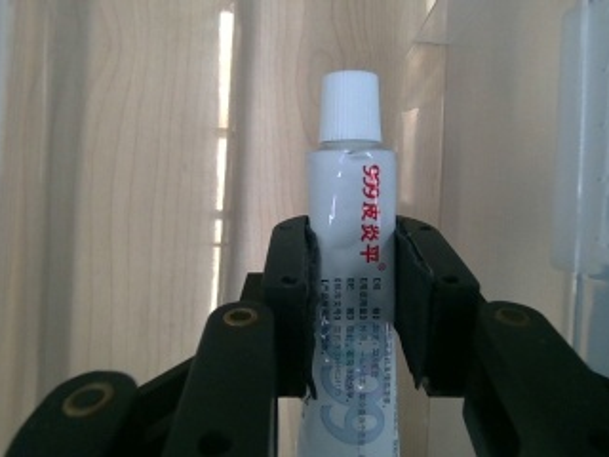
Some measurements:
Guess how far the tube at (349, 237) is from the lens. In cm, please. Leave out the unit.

9.5

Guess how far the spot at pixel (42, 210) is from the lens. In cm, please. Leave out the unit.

18.3

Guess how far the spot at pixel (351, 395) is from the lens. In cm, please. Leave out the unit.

9.3

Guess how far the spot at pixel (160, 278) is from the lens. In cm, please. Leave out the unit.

18.4

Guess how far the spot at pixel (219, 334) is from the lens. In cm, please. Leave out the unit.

6.9

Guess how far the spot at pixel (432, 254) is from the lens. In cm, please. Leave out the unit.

8.6

